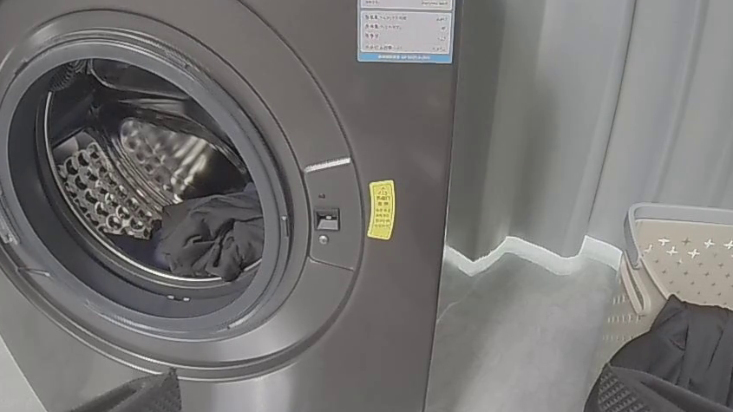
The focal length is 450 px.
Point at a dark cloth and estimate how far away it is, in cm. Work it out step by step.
Pixel: (210, 237)
Edges: (201, 197), (215, 277)
Size in the image = √((215 - 201)² + (277 - 197)²) = 81 px
Actual size ≈ 9.3 cm
Depth = focal length · actual size / size in the image = 450 · 9.3 / 81 = 51.7 cm
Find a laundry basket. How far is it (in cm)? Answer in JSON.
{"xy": [707, 256], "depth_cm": 62.1}
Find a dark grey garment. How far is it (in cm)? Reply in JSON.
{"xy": [702, 348], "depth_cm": 38.3}
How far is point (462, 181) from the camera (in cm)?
98.9
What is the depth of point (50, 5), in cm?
31.8
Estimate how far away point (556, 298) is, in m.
0.94
